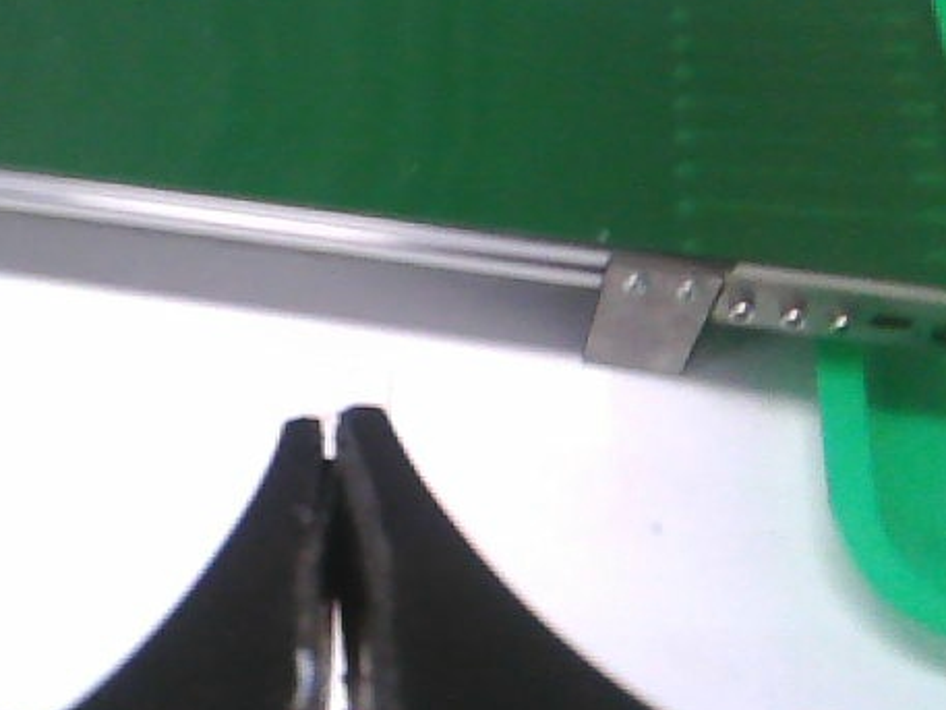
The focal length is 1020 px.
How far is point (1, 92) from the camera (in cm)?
36.3
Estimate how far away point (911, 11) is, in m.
0.366
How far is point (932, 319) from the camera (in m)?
0.303
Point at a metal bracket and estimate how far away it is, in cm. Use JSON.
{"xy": [655, 301], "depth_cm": 32.2}
